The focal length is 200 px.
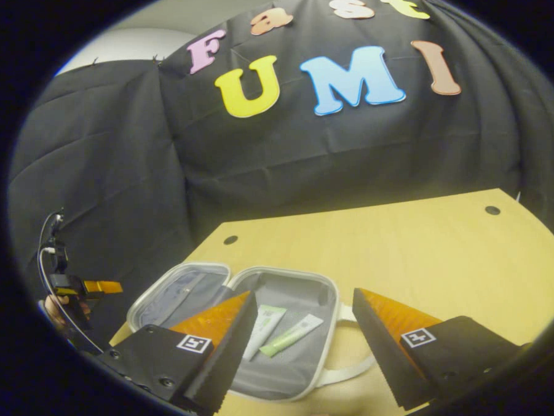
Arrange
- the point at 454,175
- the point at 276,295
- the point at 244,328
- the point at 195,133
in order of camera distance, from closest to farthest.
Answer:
the point at 244,328
the point at 276,295
the point at 454,175
the point at 195,133

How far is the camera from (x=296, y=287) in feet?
1.061

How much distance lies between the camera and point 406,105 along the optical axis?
50.3 cm

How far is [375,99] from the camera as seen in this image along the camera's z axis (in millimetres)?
542

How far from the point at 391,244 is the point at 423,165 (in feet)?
1.433

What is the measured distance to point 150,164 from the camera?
866 millimetres

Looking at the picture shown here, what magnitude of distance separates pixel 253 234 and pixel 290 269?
34.9cm

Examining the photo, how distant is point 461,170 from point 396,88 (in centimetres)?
44.6

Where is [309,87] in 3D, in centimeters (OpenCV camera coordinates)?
(10.8, -52.4, 61.7)

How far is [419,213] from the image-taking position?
1.515 ft

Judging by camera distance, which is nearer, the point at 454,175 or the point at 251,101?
the point at 454,175

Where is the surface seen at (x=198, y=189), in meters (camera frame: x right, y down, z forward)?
(-0.435, -0.112, 1.018)

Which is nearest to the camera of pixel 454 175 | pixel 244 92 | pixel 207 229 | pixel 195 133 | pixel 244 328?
pixel 244 328

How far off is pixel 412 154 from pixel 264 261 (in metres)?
0.657

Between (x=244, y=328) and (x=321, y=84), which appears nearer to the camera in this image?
(x=244, y=328)

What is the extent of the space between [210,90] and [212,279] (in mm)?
922

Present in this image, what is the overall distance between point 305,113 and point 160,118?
0.828m

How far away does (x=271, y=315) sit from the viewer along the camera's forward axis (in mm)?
297

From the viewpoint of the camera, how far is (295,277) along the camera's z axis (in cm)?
31.8

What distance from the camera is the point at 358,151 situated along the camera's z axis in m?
0.654

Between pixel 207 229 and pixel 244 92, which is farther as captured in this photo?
pixel 207 229

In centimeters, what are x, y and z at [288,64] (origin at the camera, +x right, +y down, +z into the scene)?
(1.9, -66.3, 59.9)

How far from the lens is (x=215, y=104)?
784 mm
